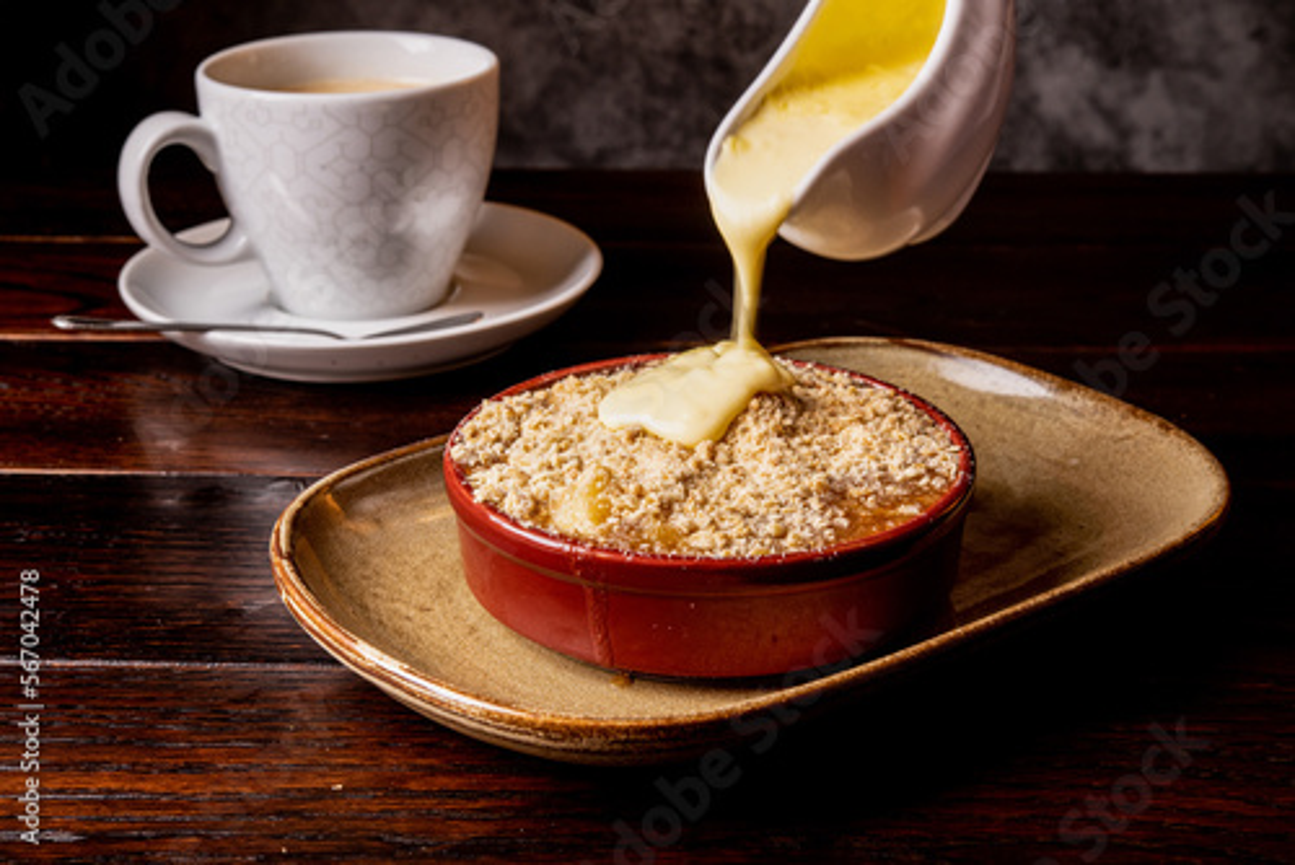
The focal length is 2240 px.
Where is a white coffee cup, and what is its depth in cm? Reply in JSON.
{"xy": [335, 164], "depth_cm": 67.9}
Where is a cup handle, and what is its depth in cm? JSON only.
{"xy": [143, 200], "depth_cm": 70.3}
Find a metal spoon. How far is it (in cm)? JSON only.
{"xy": [244, 327], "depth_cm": 66.9}
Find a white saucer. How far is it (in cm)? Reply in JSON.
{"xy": [488, 280], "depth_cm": 74.8}
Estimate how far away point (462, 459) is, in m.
0.554
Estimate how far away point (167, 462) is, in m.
0.632
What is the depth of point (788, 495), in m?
0.533
